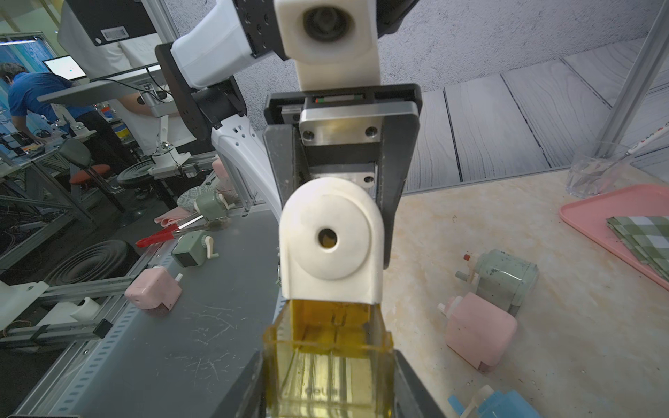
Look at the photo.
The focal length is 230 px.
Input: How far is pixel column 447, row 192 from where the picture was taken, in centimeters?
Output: In camera coordinates, pixel column 447, row 192 has a depth of 60.0 centimeters.
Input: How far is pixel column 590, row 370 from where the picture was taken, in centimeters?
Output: In camera coordinates, pixel column 590, row 370 has a depth of 29.5 centimeters.
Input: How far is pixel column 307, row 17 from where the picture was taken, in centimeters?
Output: In camera coordinates, pixel column 307, row 17 has a depth of 8.4 centimeters.
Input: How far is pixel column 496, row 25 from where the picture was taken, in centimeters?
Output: In camera coordinates, pixel column 496, row 25 has a depth of 49.1 centimeters.
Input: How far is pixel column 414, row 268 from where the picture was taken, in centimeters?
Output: In camera coordinates, pixel column 414, row 268 has a depth of 45.5 centimeters.
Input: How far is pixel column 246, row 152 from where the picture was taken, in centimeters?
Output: In camera coordinates, pixel column 246, row 152 has a depth of 36.0 centimeters.
